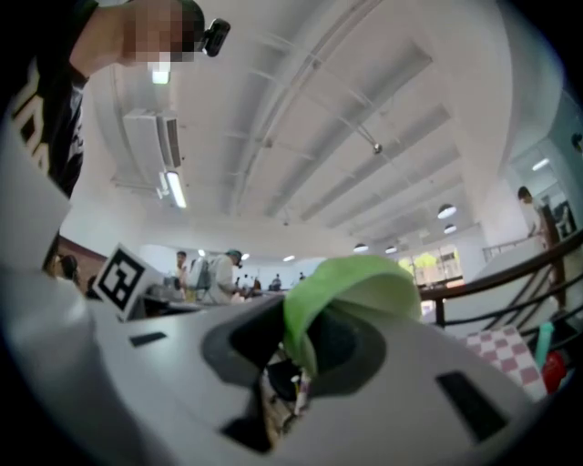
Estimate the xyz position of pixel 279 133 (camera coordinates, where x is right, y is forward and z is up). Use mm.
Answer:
(-255, 1999, 1608)

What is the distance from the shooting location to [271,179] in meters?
3.37

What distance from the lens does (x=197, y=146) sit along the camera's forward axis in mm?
2043

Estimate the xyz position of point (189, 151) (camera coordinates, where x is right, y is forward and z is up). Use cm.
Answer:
(-203.5, 207.5, 153.0)

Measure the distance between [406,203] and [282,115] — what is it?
5312 mm

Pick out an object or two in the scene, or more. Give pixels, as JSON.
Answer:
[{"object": "vegetable", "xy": [351, 287]}]

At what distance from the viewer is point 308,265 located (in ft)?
19.62

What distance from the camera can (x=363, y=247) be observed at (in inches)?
183.90

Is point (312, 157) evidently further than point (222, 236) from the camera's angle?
No

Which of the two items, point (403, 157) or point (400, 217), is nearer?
point (403, 157)

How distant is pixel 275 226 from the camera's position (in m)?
5.11

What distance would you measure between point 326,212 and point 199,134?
458.6 centimetres

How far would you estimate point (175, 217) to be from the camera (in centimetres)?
360.8

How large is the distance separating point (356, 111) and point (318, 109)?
687mm

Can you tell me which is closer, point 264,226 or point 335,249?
point 264,226

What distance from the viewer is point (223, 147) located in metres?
2.22

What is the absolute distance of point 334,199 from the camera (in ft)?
13.82

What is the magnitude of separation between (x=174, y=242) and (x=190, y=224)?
779 millimetres
